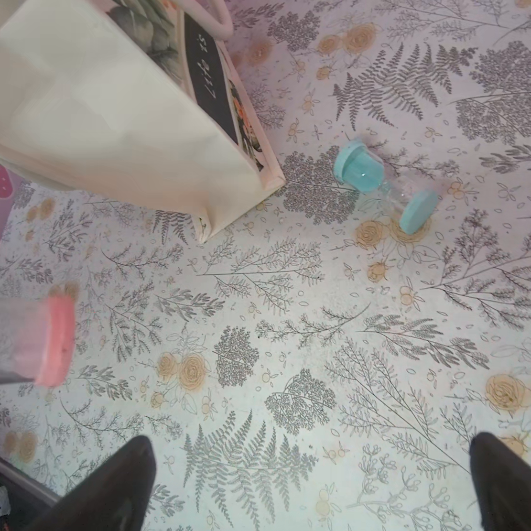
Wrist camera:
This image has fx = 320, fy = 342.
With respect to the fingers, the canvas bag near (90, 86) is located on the left.
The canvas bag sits 222 mm from the camera.
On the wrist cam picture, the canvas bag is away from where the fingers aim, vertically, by 96 mm up.
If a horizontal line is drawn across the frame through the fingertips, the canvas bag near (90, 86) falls above it.
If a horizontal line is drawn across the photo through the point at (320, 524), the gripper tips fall above it.
